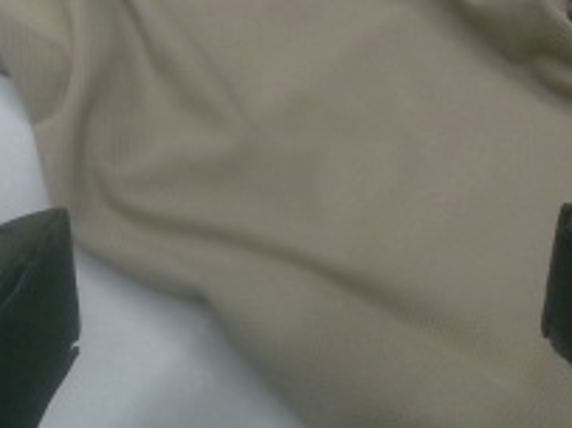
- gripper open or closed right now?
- open
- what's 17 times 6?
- 102
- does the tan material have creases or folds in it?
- Yes, it has several visible folds.
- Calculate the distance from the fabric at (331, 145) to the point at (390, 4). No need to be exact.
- Approx. 73 mm.
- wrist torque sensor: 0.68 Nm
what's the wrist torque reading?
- 0.68 Nm
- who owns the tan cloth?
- Can't tell who owns it from a photo.
